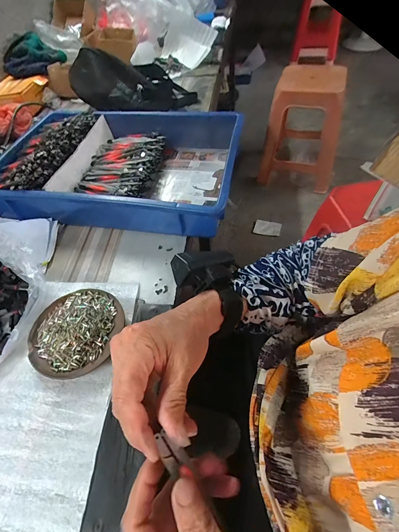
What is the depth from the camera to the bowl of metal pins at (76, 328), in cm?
34.5
